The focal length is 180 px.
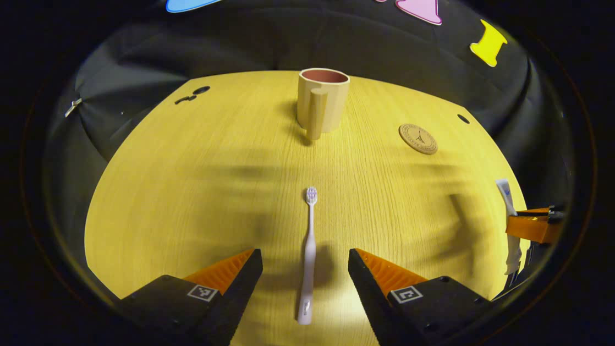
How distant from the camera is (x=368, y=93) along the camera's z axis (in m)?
0.405

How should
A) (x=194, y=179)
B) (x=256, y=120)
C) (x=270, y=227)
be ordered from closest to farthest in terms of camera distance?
(x=270, y=227)
(x=194, y=179)
(x=256, y=120)

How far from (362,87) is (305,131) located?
0.286 meters

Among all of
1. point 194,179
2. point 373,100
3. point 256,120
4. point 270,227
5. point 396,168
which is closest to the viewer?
point 270,227

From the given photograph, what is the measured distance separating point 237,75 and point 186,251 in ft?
1.810

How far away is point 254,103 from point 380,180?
30.3 centimetres

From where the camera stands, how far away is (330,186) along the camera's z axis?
222 millimetres

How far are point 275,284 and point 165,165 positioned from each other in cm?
26.0

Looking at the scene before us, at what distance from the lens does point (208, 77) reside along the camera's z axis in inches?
17.90

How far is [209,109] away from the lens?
323mm

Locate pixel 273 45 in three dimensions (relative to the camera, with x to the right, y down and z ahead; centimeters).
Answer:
(-9.5, -40.7, 36.6)

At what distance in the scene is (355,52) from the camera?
1.240 feet

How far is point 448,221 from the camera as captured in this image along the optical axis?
0.193 metres

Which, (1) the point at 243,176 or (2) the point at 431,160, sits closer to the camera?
(1) the point at 243,176

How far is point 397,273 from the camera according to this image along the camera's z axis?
0.305ft

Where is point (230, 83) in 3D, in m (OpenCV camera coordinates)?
(-0.222, -0.294, 0.411)

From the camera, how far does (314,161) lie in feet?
0.811

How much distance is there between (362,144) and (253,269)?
0.825ft

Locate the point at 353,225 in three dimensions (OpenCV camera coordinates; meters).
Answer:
(0.053, 0.069, 0.191)

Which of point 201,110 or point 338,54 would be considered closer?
point 201,110

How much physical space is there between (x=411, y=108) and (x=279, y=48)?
415mm

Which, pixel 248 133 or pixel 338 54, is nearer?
pixel 248 133

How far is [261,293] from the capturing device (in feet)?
0.441
